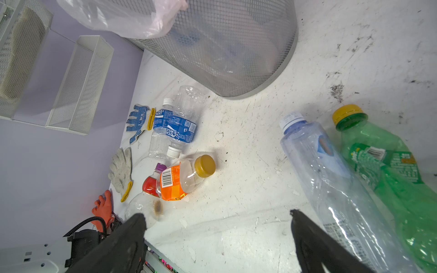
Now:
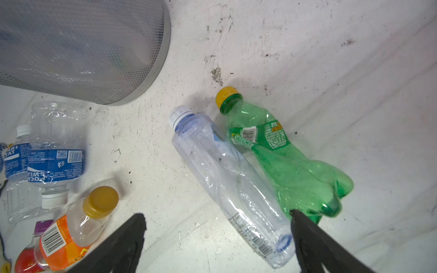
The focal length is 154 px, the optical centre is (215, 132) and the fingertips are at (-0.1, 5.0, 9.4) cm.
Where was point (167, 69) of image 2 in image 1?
[283, 78]
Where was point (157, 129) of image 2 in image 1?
[260, 125]
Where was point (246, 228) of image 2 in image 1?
[347, 239]
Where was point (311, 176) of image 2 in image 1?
out of view
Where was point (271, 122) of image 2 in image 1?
[402, 153]
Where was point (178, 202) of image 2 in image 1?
[263, 192]
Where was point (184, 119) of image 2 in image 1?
[297, 123]
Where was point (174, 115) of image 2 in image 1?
[289, 117]
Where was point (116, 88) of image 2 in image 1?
[238, 86]
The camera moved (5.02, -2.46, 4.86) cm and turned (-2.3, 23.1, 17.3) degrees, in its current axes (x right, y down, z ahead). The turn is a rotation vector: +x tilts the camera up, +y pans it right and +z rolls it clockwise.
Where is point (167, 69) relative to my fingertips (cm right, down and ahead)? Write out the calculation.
Match in image 1: (283, 78)
Lens distortion: small
Without the rotation = (283, 78) rotated by (2.3, -23.1, -17.3) degrees = (200, 67)
Disparity in x = 200 - 167 = 33 px
Pixels from centre = 200 - 215 = -15 px
Depth = (focal length * move right - pixels from centre * move ahead) / disparity = (154 * 5.02 - (-15) * 4.86) / 33 = (773.08 - (-72.9)) / 33 = 845.98 / 33 = 25.6 cm
Right of the camera ~ -8.1 cm
Down from the camera ~ -9.7 cm
From the fingertips = (right, down, depth) - fingertips = (-8.1, -9.7, 25.6) - (-0.1, 5.0, 9.4) = (-8.0, -14.7, 16.2) cm
Would the fingertips close on that exact spot? no
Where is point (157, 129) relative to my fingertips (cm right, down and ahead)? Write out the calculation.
Match in image 1: (260, 125)
Lens distortion: small
Without the rotation = (260, 125) rotated by (2.3, -23.1, -17.3) degrees = (193, 116)
Disparity in x = 193 - 157 = 36 px
Pixels from centre = 193 - 215 = -22 px
Depth = (focal length * move right - pixels from centre * move ahead) / disparity = (154 * 5.02 - (-22) * 4.86) / 36 = (773.08 - (-106.92)) / 36 = 880 / 36 = 24.4 cm
Right of the camera = (x - centre x) * depth / focal length = (157 - 215) * 24.4 / 154 = -9.2 cm
Down from the camera = (y - centre y) * depth / focal length = (129 - 132) * 24.4 / 154 = -0.5 cm
From the fingertips = (right, down, depth) - fingertips = (-9.2, -0.5, 24.4) - (-0.1, 5.0, 9.4) = (-9.1, -5.5, 15.0) cm
Would the fingertips close on that exact spot? no
